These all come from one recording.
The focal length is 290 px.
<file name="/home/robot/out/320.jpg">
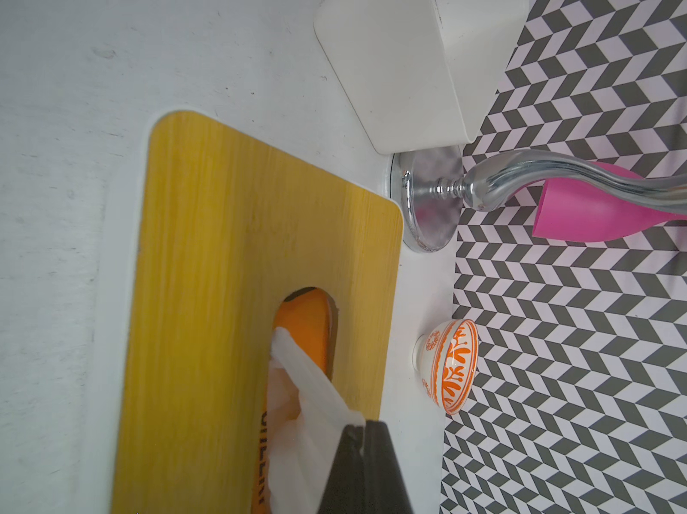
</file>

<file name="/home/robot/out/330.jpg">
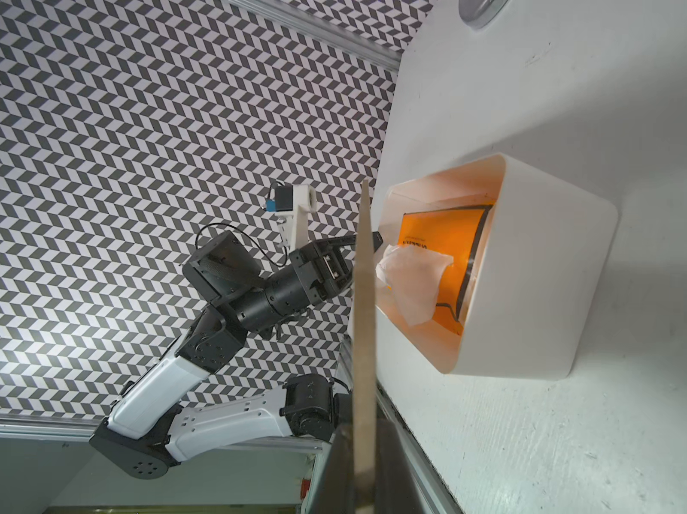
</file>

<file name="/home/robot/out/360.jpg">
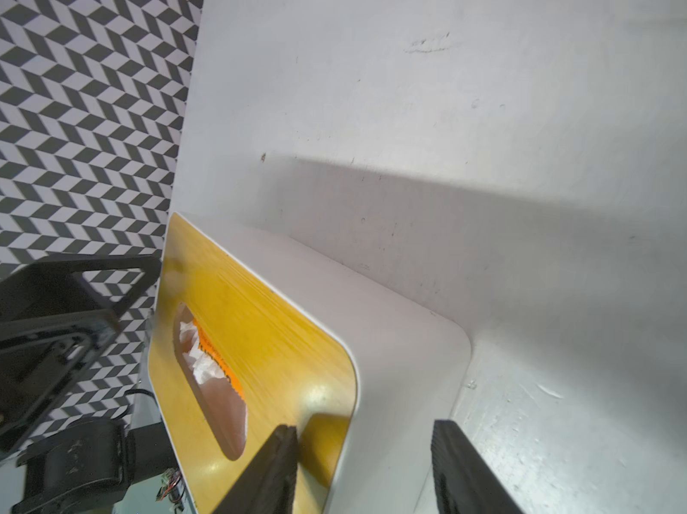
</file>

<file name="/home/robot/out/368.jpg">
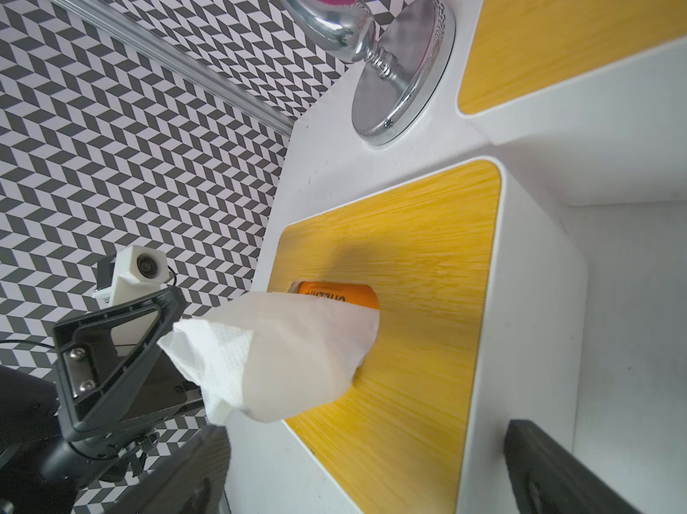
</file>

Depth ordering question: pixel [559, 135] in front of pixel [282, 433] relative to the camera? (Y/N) Y.
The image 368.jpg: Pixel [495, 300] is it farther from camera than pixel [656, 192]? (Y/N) N.
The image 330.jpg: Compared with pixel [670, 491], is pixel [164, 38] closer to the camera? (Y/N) N.
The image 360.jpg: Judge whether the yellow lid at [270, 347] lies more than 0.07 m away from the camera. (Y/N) Y.
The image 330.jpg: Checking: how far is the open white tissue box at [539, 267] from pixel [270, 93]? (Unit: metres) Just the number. 0.703
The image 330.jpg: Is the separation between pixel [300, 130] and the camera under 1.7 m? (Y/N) Y.
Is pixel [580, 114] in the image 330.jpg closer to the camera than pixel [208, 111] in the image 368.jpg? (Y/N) Y.
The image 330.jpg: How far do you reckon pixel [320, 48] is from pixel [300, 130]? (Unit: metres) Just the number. 0.191
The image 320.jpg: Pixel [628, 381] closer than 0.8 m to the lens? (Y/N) Y.
